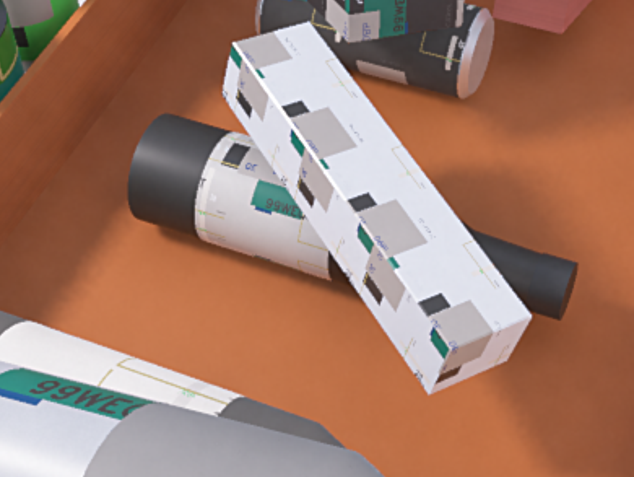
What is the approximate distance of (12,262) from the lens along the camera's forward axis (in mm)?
725

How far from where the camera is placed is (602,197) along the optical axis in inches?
28.98

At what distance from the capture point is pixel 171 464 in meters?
0.447

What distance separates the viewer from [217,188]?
0.682m

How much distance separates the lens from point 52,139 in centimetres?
75.3
